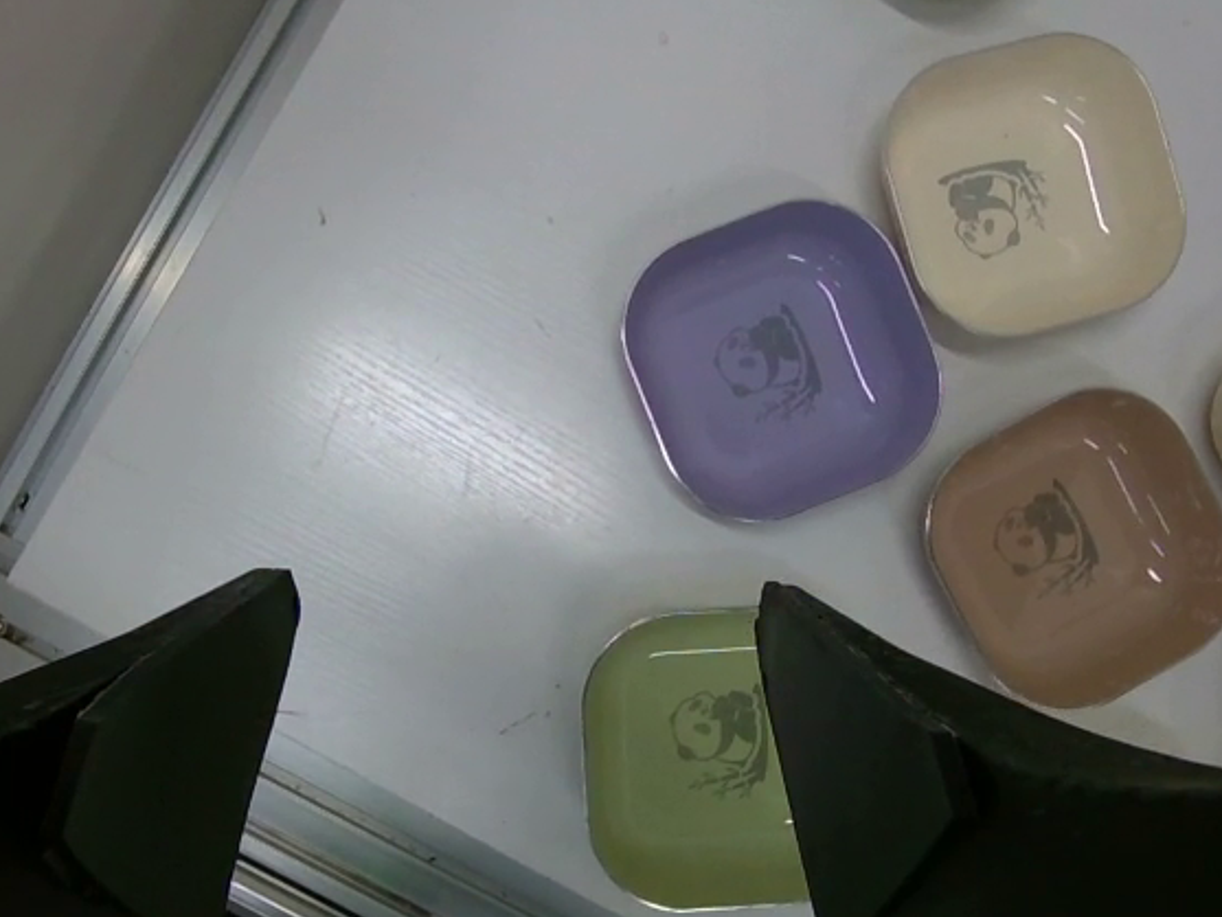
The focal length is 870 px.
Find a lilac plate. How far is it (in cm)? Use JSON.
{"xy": [782, 358], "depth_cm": 44.7}
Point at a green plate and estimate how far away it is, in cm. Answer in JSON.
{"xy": [683, 786], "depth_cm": 43.9}
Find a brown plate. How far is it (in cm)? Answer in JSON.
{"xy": [1078, 536], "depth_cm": 45.1}
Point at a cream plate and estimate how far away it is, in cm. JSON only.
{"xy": [1030, 167], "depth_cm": 45.7}
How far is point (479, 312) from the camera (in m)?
0.443
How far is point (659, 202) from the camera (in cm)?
44.9
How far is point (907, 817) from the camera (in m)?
0.085
